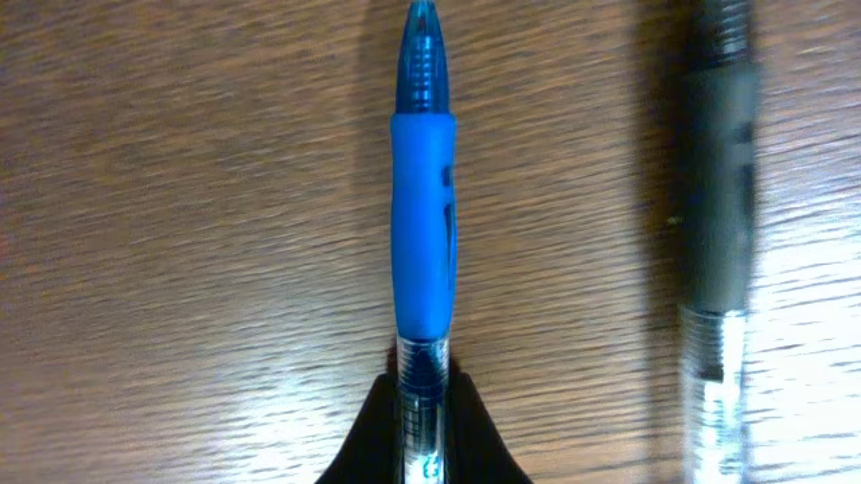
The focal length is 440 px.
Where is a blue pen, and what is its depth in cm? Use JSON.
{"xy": [423, 120], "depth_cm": 7.2}
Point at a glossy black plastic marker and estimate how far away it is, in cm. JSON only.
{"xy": [721, 78], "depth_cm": 6.6}
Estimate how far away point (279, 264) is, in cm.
9.1
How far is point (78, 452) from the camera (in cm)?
11.4
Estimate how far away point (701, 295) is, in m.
0.078
